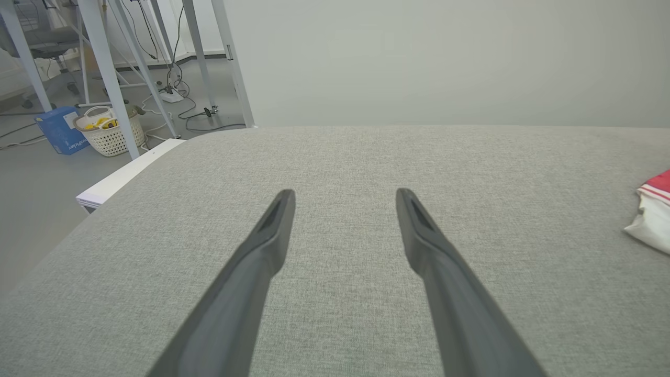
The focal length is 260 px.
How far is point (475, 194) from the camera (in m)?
0.256
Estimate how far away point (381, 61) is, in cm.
57.0
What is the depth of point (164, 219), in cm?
26.7
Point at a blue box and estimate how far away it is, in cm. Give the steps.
Pixel: (57, 136)
Edges: (53, 109), (70, 154)
Apparent span = sqrt((70 - 53)**2 + (154 - 109)**2) = 48 px
Actual span ~ 21.8 cm
Depth = focal length * actual span / apparent span = 260 * 21.8 / 48 = 118.1 cm
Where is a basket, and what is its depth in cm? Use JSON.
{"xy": [110, 130], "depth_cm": 108.2}
